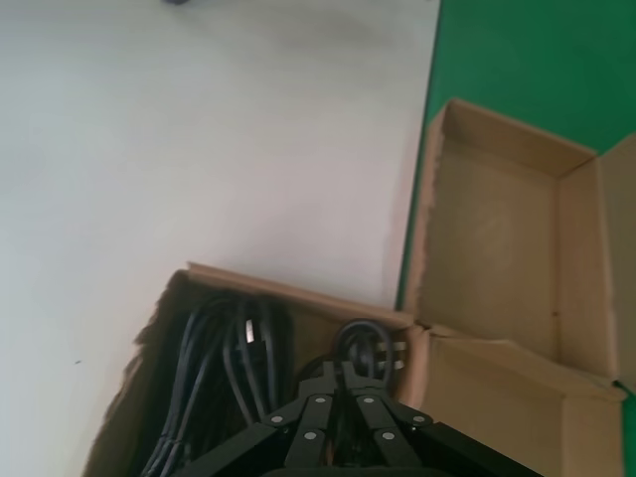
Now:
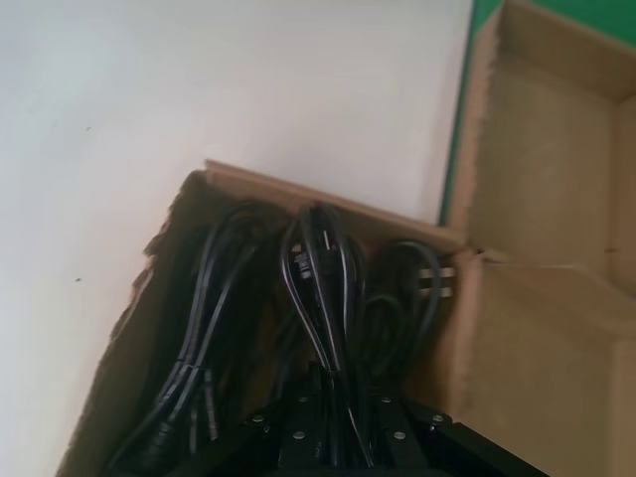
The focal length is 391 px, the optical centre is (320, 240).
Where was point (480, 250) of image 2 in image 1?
[428, 327]
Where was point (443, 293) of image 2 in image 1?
[396, 365]
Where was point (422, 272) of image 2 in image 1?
[379, 346]
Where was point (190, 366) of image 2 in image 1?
[171, 441]
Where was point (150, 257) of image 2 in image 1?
[139, 346]
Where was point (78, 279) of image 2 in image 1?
[77, 362]
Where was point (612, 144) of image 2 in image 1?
[555, 216]
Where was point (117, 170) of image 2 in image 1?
[114, 262]
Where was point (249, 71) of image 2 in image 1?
[230, 169]
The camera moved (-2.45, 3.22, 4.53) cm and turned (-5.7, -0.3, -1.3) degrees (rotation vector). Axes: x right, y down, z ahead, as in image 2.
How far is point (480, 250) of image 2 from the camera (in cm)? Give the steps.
In image 1: (428, 327)
Lens distortion: small
Without the rotation = (428, 327) rotated by (5.7, 0.3, 1.3) degrees = (427, 289)
Shift in x = 427 − 480 = -53 px
Pixels from centre = 427 − 320 = 107 px
Depth = (focal length × move right − pixels from centre × move ahead) / shift = (391 × (-2.45) − 107 × 4.53) / (-53) = (-957.95 − 484.71) / (-53) = -1442.66 / (-53) = 27.2 cm
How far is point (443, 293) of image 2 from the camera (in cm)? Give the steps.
In image 1: (396, 365)
Lens distortion: small
Without the rotation = (396, 365) rotated by (5.7, 0.3, 1.3) degrees = (394, 325)
Shift in x = 394 − 443 = -49 px
Pixels from centre = 394 − 320 = 74 px
Depth = (focal length × move right − pixels from centre × move ahead) / shift = (391 × (-2.45) − 74 × 4.53) / (-49) = (-957.95 − 335.22) / (-49) = -1293.17 / (-49) = 26.4 cm
